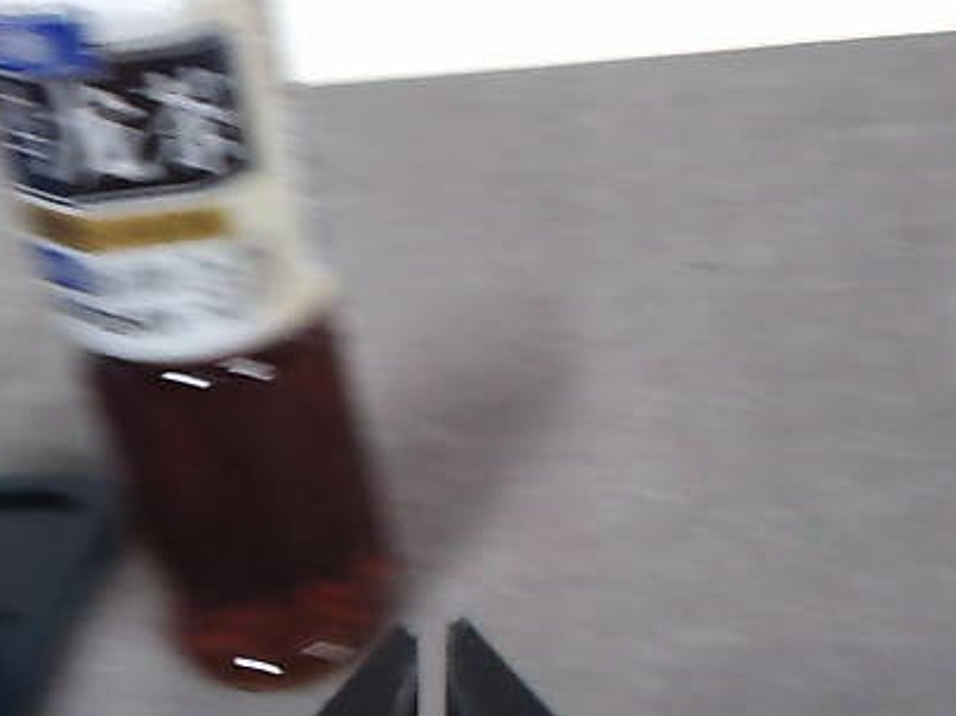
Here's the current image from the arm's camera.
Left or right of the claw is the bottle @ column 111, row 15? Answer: left
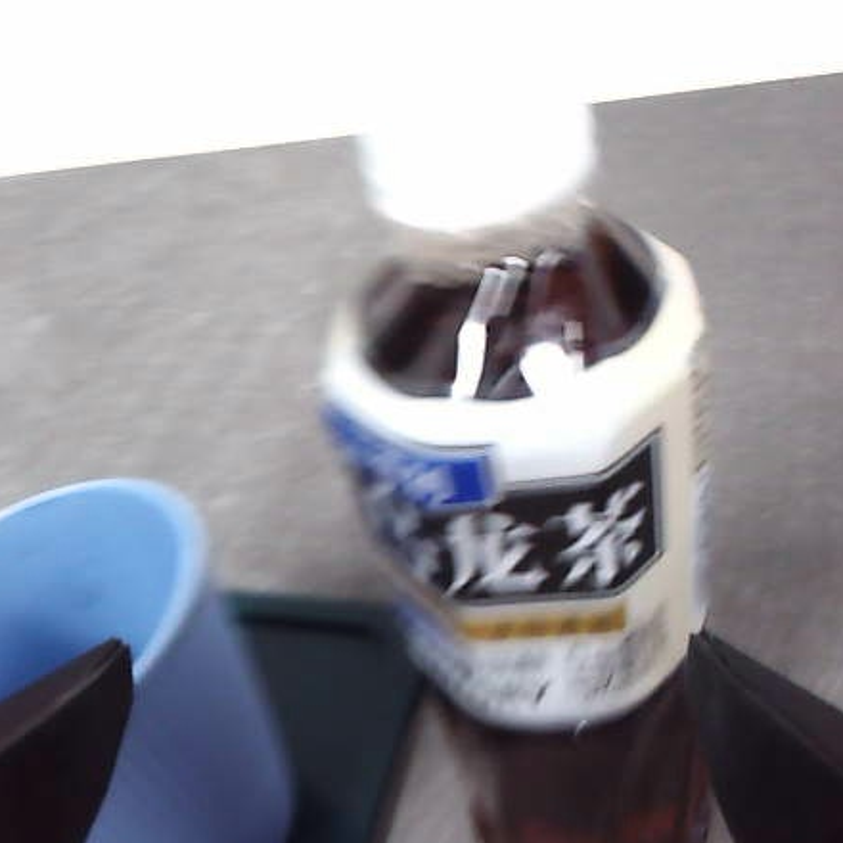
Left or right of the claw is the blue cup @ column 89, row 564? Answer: left
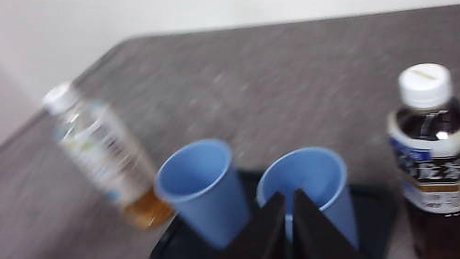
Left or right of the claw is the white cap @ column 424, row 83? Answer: right
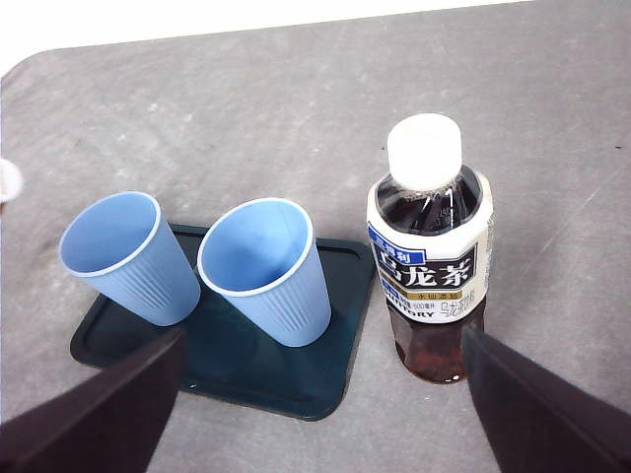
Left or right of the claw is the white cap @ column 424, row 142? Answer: right
